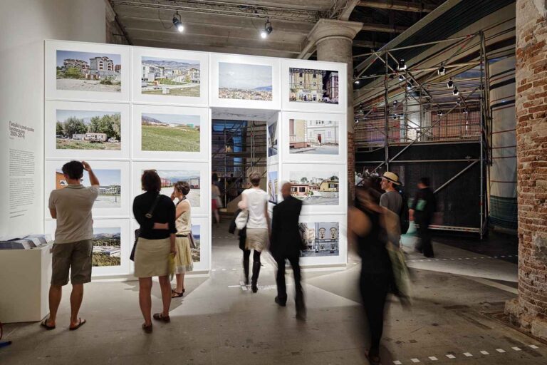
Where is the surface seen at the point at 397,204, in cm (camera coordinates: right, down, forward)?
(186, 34, 542)

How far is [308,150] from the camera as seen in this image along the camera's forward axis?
19.9 ft

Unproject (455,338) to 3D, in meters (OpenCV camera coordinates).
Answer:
(1.74, 1.50, 3.47)

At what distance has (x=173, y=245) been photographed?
3.58m

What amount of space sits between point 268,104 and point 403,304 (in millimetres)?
3827

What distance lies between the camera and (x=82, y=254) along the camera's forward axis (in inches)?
145

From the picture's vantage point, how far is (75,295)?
3.65m

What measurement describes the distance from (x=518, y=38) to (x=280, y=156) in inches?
136

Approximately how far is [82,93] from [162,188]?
177 centimetres

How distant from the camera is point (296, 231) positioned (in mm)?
3980

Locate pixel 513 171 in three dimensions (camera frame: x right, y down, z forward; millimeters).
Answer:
(6391, -294, 9617)

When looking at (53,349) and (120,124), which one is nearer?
(53,349)

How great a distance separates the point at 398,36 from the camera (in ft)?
35.5

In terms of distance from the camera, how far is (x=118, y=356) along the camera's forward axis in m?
3.09

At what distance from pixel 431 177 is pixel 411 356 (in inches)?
285

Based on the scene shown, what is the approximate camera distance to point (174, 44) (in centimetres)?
1188

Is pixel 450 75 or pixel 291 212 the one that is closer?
pixel 291 212

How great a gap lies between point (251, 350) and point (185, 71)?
415 centimetres

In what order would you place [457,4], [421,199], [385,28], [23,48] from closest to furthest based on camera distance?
[23,48]
[421,199]
[457,4]
[385,28]

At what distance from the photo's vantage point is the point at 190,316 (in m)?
3.99

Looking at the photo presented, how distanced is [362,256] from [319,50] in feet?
26.2

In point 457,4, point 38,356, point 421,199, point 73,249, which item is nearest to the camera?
point 38,356
